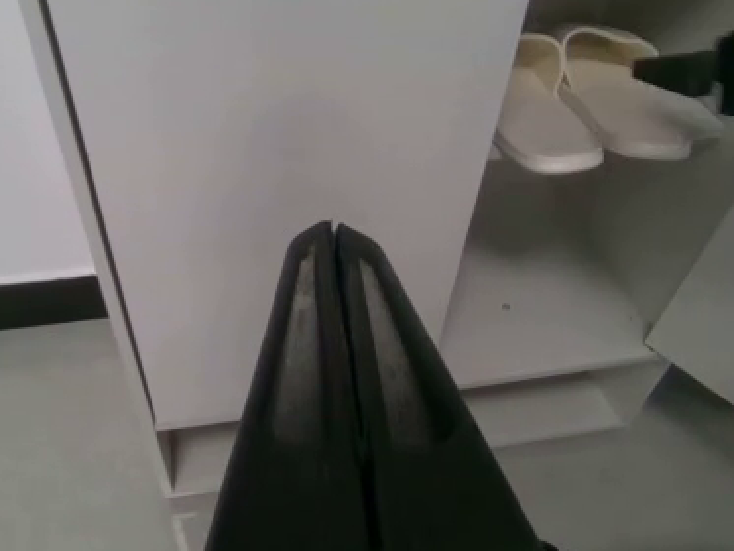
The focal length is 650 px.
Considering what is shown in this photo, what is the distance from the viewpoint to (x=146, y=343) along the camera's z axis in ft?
1.553

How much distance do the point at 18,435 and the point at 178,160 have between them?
0.493 meters

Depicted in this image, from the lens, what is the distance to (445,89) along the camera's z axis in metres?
0.398

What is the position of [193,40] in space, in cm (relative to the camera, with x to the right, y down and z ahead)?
(-9.2, -12.5, 32.9)

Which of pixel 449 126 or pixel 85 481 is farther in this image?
pixel 85 481

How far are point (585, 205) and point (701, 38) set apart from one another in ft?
0.757

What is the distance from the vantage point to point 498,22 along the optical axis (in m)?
0.378

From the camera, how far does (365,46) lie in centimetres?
36.2

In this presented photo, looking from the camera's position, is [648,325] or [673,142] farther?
[648,325]

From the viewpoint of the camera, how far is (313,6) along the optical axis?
33.8cm

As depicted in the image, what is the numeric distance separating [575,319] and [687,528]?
251mm

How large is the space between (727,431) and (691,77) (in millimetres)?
562

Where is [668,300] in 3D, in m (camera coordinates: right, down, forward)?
(0.298, 0.025, 0.687)

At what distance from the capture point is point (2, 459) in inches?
26.23

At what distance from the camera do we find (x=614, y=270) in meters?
0.752

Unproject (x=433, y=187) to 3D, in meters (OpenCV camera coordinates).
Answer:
(0.043, -0.060, 0.451)

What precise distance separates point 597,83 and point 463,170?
213 millimetres

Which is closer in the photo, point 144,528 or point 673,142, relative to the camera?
point 673,142

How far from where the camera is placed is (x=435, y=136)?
0.422 m

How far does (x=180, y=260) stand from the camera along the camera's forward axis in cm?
42.8

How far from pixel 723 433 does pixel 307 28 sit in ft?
2.348
